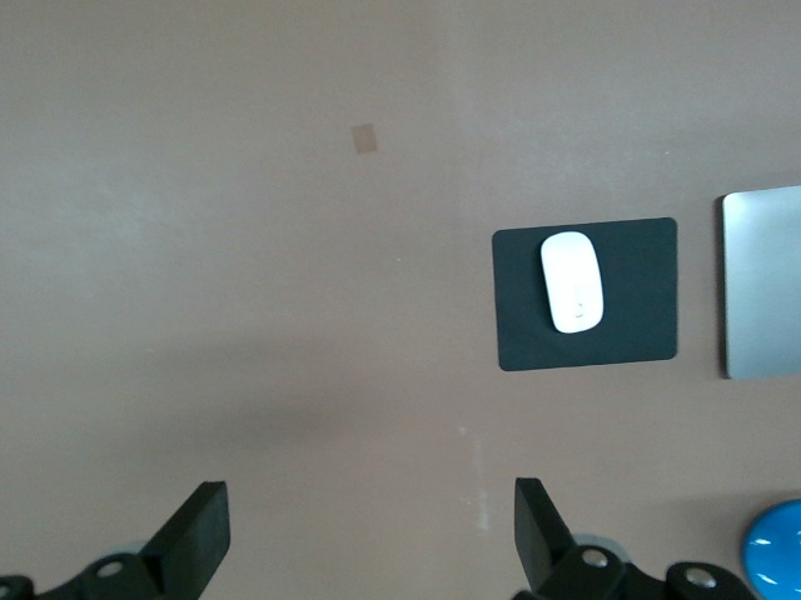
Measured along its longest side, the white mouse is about 11.1 cm.
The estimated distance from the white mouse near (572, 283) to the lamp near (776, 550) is 41.5 cm.
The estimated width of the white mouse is 6.0 cm.
